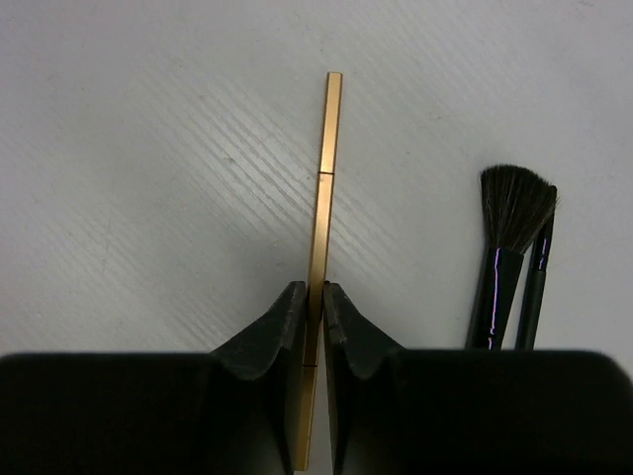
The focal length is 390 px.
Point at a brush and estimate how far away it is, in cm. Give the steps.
Position in the image: (517, 198)
Edges: (508, 318), (519, 167)
Size in the image = sqrt((519 - 508)^2 + (318 - 167)^2) = 151 px
True size: about 5.9 cm
Depth = focal length * true size / size in the image = 390 * 5.9 / 151 = 15.2 cm
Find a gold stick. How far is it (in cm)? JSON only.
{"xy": [334, 78], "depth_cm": 15.4}
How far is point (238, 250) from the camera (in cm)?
15.0
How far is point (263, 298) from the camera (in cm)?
15.0
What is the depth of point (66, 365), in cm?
3.3
